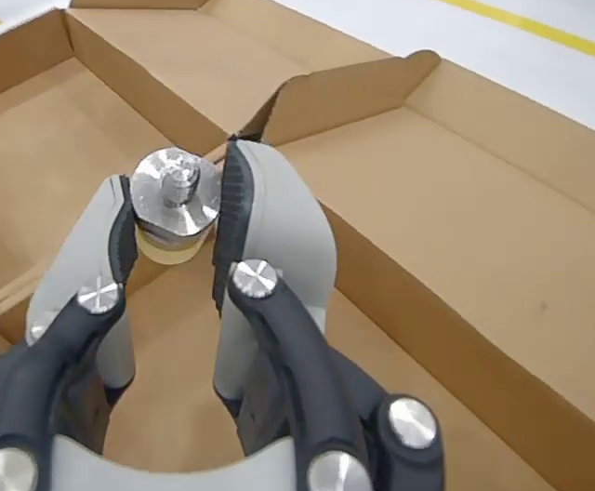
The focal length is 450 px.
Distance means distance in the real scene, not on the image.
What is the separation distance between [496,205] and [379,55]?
0.749ft

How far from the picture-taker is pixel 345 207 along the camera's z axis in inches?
12.15

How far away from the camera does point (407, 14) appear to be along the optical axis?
1.69 meters

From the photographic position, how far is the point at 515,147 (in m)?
0.43

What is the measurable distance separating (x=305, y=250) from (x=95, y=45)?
444mm

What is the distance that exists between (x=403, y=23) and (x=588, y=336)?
5.344ft

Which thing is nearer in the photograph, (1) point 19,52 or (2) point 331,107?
(2) point 331,107

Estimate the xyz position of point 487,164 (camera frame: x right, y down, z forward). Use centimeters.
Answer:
(15.8, -7.0, 41.4)

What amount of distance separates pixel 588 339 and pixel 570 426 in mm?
52

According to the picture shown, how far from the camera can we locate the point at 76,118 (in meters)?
0.43

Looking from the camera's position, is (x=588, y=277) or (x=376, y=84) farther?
(x=376, y=84)

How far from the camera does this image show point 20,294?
254 millimetres

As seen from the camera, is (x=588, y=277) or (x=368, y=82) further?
(x=368, y=82)

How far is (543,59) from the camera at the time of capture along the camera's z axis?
1.57 m

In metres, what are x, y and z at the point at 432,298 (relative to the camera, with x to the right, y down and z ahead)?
(0.073, 0.030, 0.282)

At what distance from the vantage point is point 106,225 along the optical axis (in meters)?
0.10

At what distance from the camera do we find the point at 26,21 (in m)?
0.42
